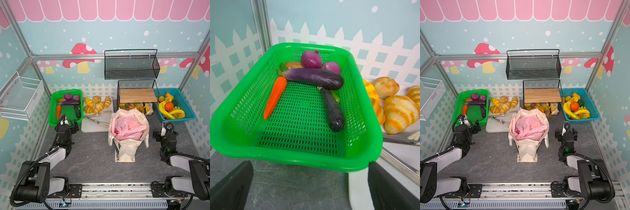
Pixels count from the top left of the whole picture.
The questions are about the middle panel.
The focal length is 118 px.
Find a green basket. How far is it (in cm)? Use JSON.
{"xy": [224, 131], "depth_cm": 18.0}
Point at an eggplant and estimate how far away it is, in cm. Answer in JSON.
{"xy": [313, 78], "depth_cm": 34.4}
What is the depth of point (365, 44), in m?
0.385
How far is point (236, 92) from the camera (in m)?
0.225
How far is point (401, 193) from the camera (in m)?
0.063
